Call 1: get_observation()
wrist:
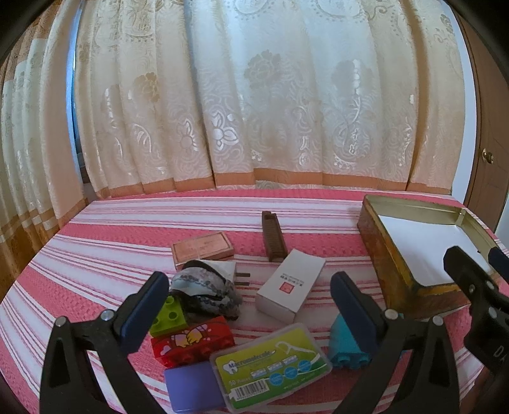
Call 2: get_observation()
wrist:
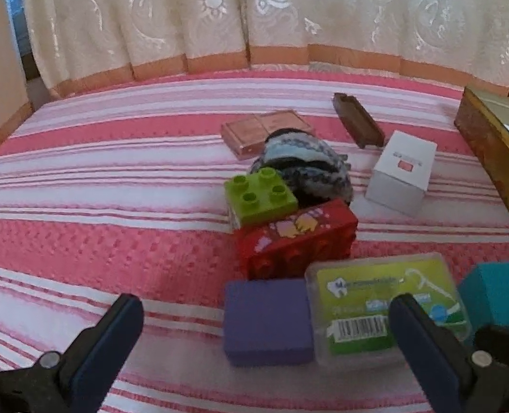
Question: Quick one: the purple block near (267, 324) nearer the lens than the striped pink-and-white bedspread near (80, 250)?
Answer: yes

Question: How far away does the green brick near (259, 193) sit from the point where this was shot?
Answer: The green brick near (259, 193) is at a depth of 16 cm.

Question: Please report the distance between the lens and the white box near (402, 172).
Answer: Along the camera's viewing axis, the white box near (402, 172) is 19 cm out.

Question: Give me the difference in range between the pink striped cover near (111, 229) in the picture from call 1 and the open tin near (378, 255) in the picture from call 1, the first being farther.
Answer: The depth of the pink striped cover near (111, 229) in the picture from call 1 exceeds that of the open tin near (378, 255) in the picture from call 1 by 11 cm.

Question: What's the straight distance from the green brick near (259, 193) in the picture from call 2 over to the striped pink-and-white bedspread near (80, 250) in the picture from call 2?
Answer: A string stretched from the green brick near (259, 193) in the picture from call 2 to the striped pink-and-white bedspread near (80, 250) in the picture from call 2 would measure 13 cm.

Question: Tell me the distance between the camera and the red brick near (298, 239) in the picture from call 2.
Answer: From the lens, the red brick near (298, 239) in the picture from call 2 is about 14 cm away.

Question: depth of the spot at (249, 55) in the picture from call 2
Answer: By my estimate, the spot at (249, 55) in the picture from call 2 is 41 cm from the camera.

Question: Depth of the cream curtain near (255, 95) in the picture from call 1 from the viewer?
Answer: The cream curtain near (255, 95) in the picture from call 1 lies at roughly 35 cm from the camera.

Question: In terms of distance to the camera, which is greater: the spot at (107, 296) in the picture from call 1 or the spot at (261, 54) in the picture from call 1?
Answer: Of the pair the spot at (107, 296) in the picture from call 1 and the spot at (261, 54) in the picture from call 1, the one farther out is the spot at (261, 54) in the picture from call 1.

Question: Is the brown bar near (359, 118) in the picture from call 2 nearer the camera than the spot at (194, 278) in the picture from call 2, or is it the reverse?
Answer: Of the two, the brown bar near (359, 118) in the picture from call 2 and the spot at (194, 278) in the picture from call 2, the one nearest the camera is the spot at (194, 278) in the picture from call 2.

